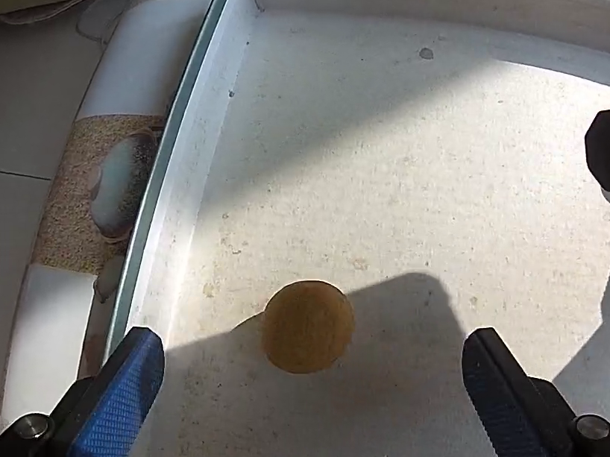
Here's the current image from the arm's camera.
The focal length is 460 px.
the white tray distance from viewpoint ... 160 millimeters
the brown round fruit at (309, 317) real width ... 25 millimeters
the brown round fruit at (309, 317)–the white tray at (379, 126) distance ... 76 millimeters
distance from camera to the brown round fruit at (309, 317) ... 117 millimeters
